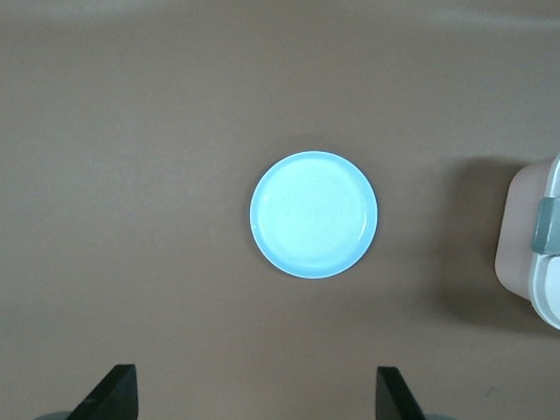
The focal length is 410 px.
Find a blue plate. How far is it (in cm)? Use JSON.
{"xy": [314, 213], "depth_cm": 60.7}
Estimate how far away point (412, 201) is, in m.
0.609
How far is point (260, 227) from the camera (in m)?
0.603
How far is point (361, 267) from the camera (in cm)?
61.6
